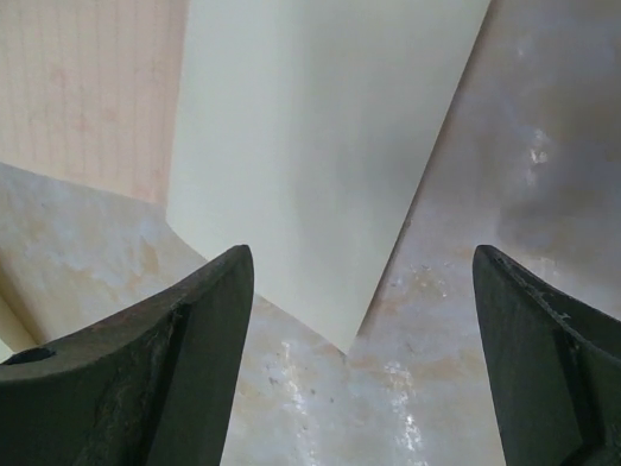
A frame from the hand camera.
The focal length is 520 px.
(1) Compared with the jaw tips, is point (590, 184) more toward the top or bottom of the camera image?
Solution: Top.
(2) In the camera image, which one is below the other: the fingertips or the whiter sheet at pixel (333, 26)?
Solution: The fingertips.
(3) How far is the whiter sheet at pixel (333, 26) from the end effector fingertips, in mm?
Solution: 73 millimetres.
